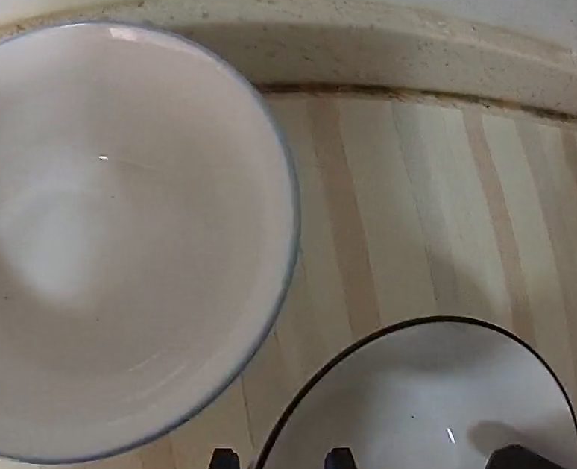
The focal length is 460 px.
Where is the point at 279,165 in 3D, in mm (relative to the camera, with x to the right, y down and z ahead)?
(-2, -19, 126)

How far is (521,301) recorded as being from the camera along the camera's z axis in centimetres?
20.6

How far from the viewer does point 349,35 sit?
19.4 centimetres

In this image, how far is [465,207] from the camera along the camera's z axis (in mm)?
215

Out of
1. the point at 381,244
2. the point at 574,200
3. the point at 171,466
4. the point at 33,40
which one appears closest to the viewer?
the point at 33,40

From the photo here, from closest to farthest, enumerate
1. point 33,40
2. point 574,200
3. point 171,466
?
1. point 33,40
2. point 171,466
3. point 574,200

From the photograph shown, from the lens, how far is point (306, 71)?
212mm

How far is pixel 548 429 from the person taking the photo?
115mm

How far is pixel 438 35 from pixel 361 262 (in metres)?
0.118

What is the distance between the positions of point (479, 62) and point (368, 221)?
11.2cm

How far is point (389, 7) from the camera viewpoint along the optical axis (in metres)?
0.188

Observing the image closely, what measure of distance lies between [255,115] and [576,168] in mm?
227

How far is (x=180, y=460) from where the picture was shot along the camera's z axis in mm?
150

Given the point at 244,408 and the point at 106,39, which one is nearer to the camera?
the point at 106,39

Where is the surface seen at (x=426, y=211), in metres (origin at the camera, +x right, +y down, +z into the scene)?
(0.064, -0.013, 0.208)

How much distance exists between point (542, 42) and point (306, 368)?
0.701 ft

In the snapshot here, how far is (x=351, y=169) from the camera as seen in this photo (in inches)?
8.12

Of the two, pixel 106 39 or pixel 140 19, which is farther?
pixel 140 19

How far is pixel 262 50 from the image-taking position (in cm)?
19.5

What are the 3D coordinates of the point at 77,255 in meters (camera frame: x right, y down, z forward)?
(-0.076, 0.005, 0.155)

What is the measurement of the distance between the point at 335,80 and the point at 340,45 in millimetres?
23

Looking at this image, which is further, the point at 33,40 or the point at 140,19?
the point at 140,19

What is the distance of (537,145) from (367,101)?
11.2 centimetres
